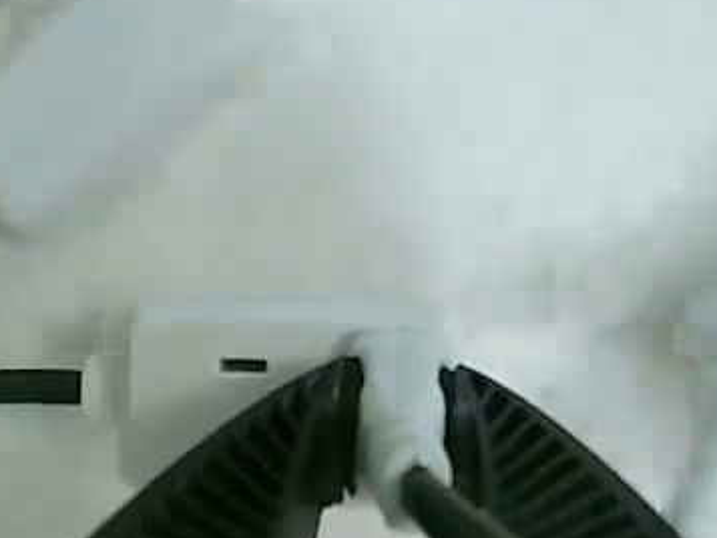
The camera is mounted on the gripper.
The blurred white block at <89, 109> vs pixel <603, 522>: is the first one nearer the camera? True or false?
false
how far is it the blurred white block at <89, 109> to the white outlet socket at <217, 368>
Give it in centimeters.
4.8
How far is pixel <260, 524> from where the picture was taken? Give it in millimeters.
99
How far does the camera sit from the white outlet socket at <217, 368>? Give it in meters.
0.139
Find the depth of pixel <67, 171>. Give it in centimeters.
15.2
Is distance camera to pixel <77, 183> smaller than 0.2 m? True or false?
true
